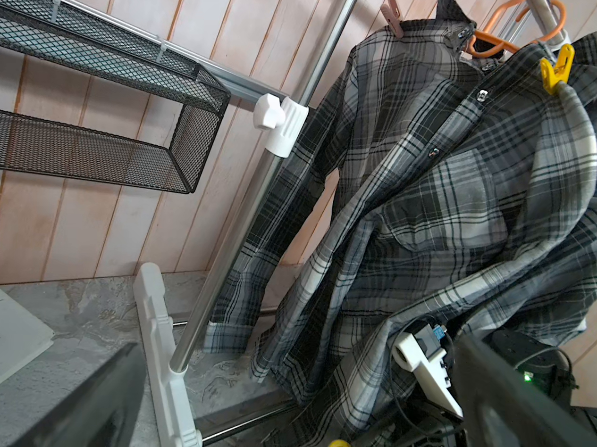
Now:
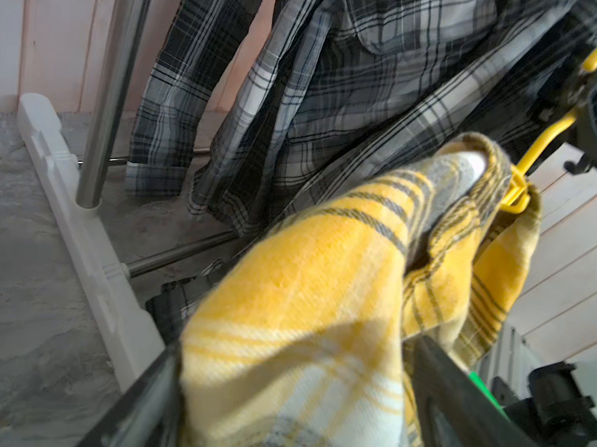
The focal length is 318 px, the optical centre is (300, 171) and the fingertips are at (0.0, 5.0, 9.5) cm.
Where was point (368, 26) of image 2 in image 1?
[403, 232]
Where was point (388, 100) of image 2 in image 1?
[424, 291]
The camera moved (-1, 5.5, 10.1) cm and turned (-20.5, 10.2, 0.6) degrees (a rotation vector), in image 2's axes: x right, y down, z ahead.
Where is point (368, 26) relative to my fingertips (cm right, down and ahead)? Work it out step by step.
Same point in image 1: (403, 232)
Lens distortion: small, but non-square pixels can throw off triangulation
Estimated depth: about 28.9 cm
Right of the camera: about 6.2 cm
Down from the camera: about -12.4 cm
From the fingertips = (right, down, depth) - fingertips = (6.2, -12.4, 28.9) - (0.0, 5.0, 9.5) = (6.2, -17.4, 19.4) cm
Is that point where the fingertips would close? no
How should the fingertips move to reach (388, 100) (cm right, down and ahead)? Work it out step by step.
Same point in image 1: (424, 291)
Lens distortion: small, but non-square pixels can throw off triangulation
Estimated depth: about 31.8 cm
Right of the camera: about 8.8 cm
Down from the camera: about -6.7 cm
From the fingertips = (right, down, depth) - fingertips = (8.8, -6.7, 31.8) - (0.0, 5.0, 9.5) = (8.8, -11.7, 22.3) cm
Is that point where the fingertips would close? no
